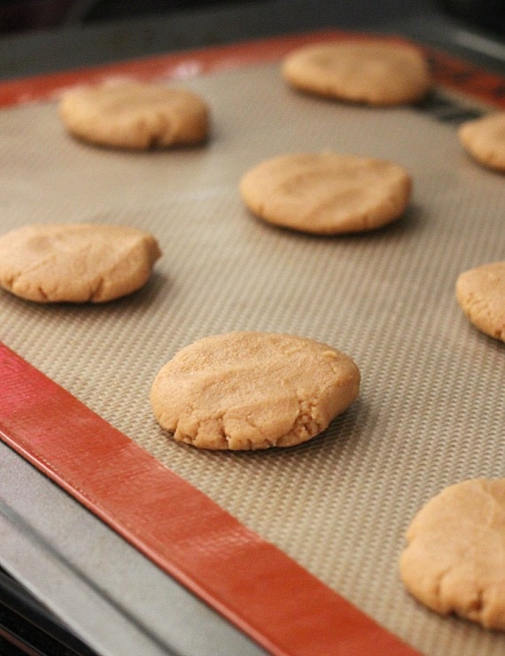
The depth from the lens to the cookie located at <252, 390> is 446 millimetres.
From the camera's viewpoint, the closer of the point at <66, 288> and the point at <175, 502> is the point at <175, 502>.
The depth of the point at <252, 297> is 526 millimetres.
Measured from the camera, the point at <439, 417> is 459 millimetres away.
